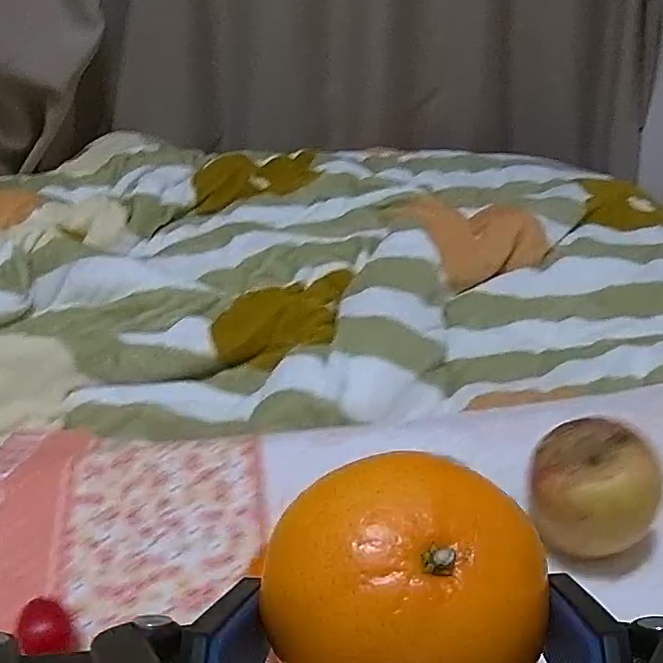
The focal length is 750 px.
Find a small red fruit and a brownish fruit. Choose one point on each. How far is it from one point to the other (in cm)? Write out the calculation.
Small red fruit: pixel (47, 631), depth: about 29.6 cm
Brownish fruit: pixel (593, 469), depth: about 35.6 cm
Difference across the image: about 26.1 cm
Depth difference = 35.6 - 29.6 = 6.0 cm
Distance = sqrt(difference across the image^2 + depth difference^2) = sqrt(26.1^2 + 6.0^2) = 26.8 cm
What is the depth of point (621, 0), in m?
1.310
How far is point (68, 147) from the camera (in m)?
1.261
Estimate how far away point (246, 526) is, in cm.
38.4
